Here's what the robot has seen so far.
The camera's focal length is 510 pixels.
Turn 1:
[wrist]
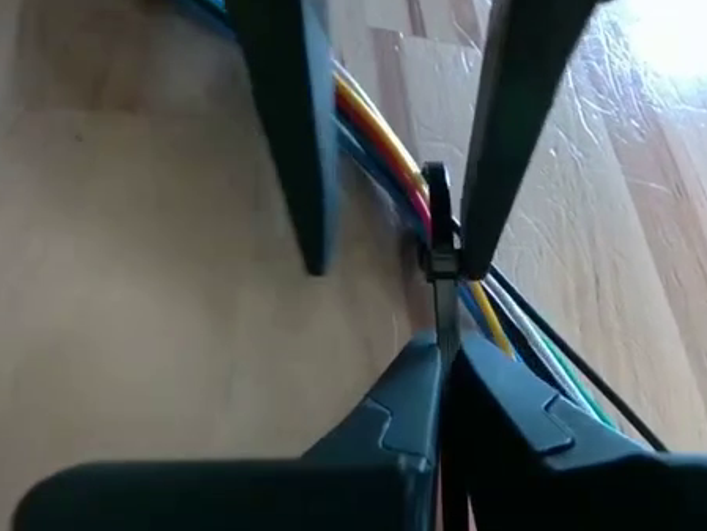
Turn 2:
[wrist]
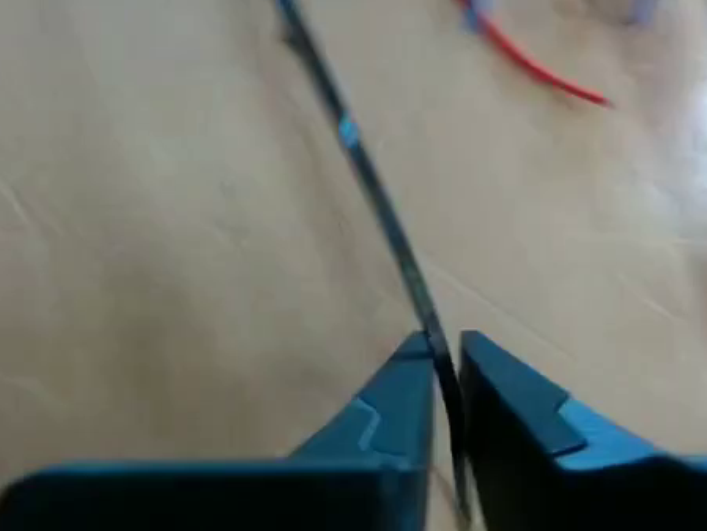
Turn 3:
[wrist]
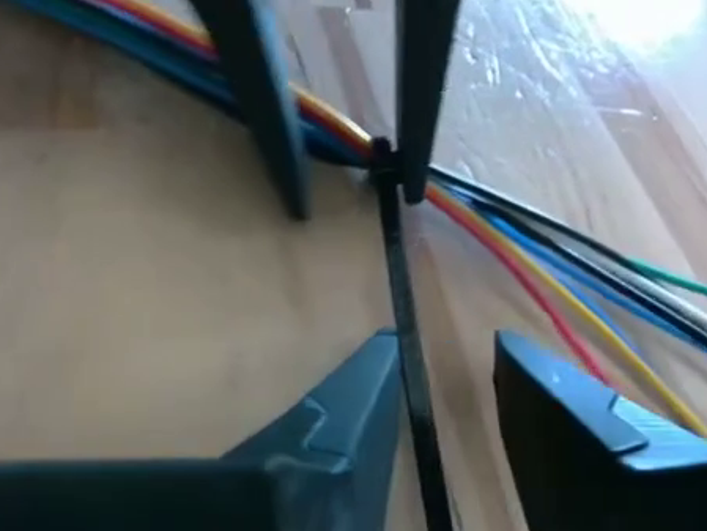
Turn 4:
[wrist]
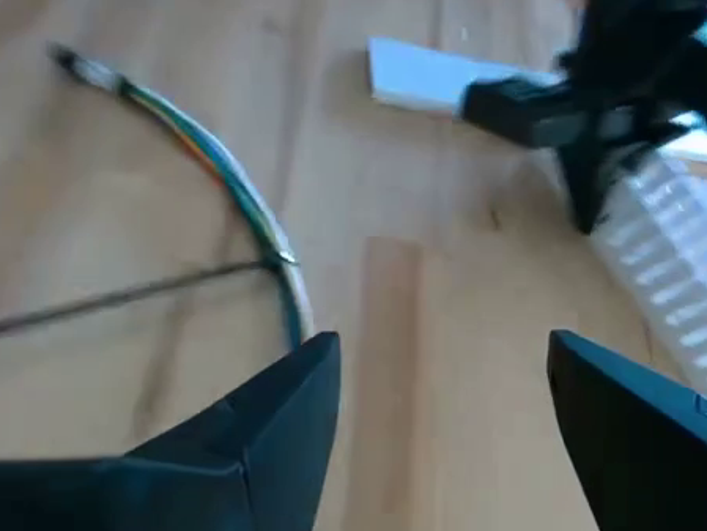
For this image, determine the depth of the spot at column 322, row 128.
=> 29.7 centimeters
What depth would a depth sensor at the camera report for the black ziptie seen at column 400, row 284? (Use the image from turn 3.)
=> 11.9 centimeters
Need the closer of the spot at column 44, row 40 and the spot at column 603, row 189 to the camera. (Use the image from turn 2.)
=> the spot at column 44, row 40
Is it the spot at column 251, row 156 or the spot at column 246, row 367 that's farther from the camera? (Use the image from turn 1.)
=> the spot at column 251, row 156
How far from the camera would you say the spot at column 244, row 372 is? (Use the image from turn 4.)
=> 22.4 centimeters
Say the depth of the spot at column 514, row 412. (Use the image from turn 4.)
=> 24.6 centimeters
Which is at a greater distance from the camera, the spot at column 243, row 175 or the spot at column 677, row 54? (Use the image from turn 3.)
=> the spot at column 677, row 54
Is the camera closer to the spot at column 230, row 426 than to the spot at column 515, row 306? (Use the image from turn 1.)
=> yes
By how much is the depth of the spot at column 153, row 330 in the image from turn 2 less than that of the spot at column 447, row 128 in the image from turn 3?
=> 4.1 centimeters
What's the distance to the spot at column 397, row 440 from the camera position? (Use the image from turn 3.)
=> 10.1 centimeters
